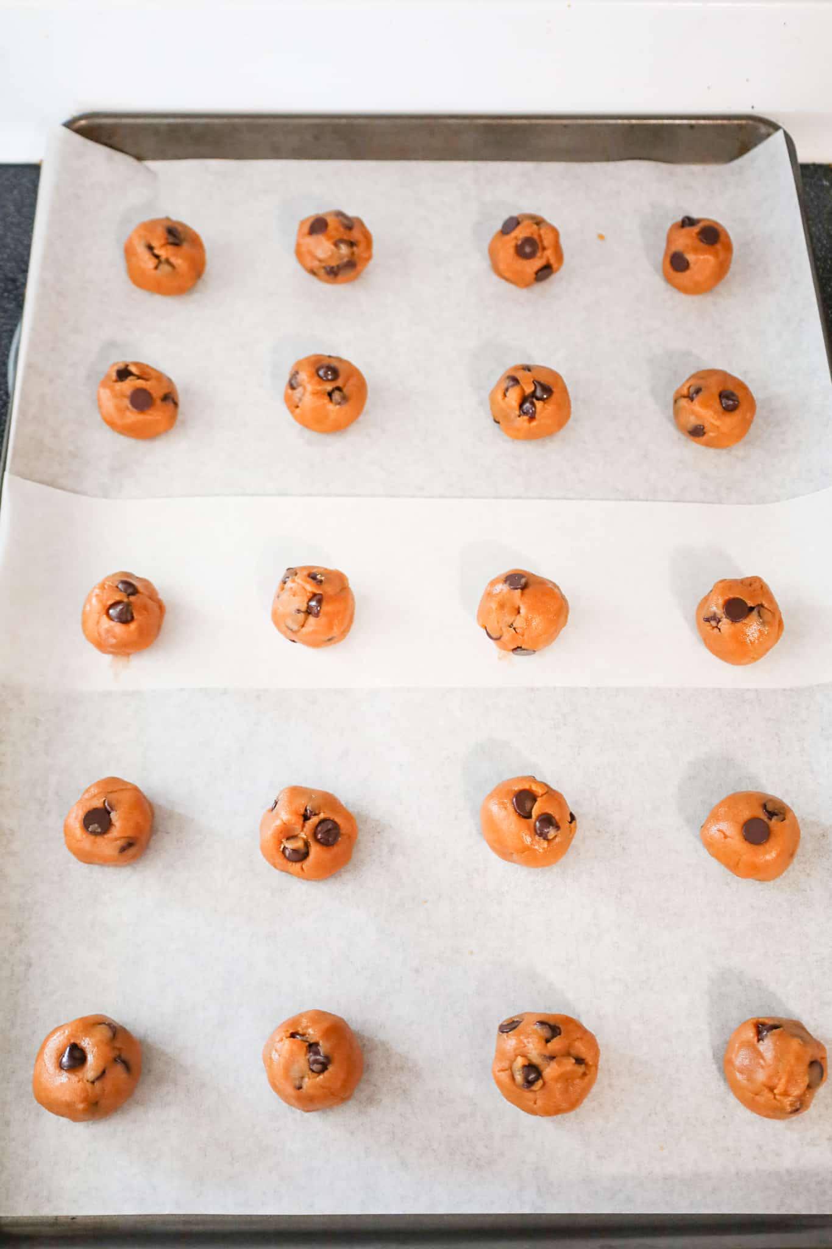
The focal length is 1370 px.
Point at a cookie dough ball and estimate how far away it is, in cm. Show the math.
Location: (86, 1068)
Edge pixels: (40, 1104), (131, 1034)
Size in the image = √((131 - 40)² + (1104 - 1034)²) = 115 px
True size ≈ 3.8 cm
Distance = focal length × true size / size in the image = 1370 × 3.8 / 115 = 45.3 cm
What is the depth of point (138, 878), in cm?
48.7
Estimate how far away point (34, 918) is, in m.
0.480
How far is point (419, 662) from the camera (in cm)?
51.6
